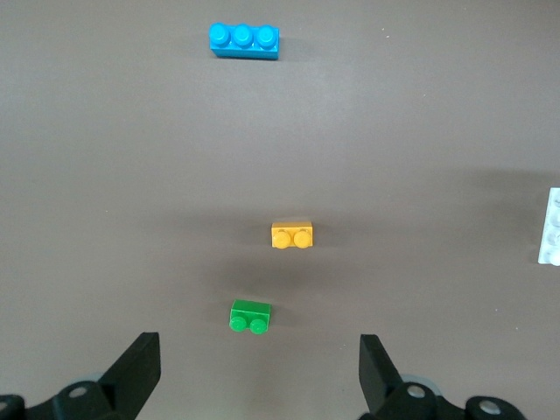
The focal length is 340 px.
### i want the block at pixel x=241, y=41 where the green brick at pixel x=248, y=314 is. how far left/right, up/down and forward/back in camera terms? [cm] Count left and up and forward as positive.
-0.1, -39.3, 7.6

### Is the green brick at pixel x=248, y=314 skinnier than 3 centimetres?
no

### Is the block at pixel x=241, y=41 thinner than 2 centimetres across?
no

